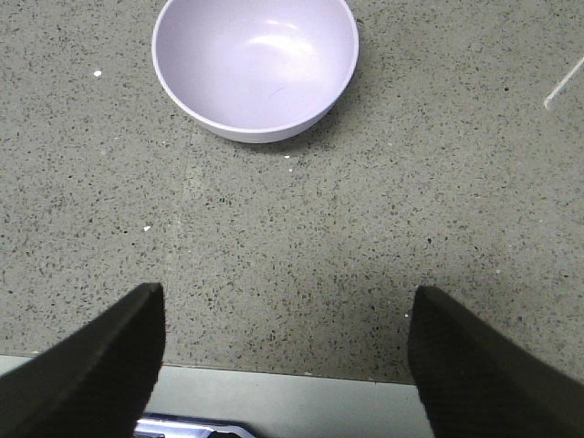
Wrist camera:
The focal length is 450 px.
1. Q: Based on the wrist camera image, which vertical direction must the end effector shift to point directly at the bowl? Use a full sentence.
Per the wrist feed, pointing the jaws at the bowl needs a move up.
2. How much do the fingers need to go left or right to get in line with the bowl, in m? Use a full sentence.
For the fingers to line up with the bowl, the hand should shift 0.023 metres left.
3. Given the gripper's current pointing direction, how far ahead of the fingertips is the bowl, in m? Use a full sentence.
Depth-wise, along the approach, the bowl lies in front of the fingers by 0.258 metres.
